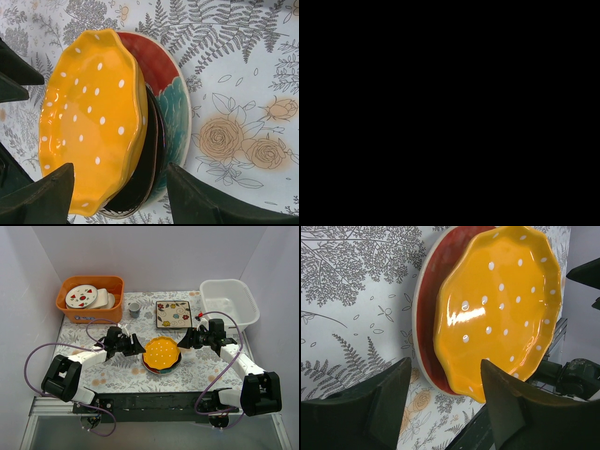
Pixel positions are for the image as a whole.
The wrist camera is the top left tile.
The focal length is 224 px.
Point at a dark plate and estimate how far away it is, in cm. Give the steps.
Location: (139, 190)
Opposite edges: (121, 218), (161, 113)
Span in the image = sqrt((161 - 121)**2 + (218 - 113)**2) = 112 px
Real span ~ 11.1 cm
Distance from the camera = focal length * real span / span in the image = 224 * 11.1 / 112 = 22.2 cm
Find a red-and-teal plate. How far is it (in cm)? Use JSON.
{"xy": [167, 85], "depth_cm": 22.5}
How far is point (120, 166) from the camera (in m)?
0.195
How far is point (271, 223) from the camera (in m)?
0.044
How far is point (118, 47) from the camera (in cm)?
20.2
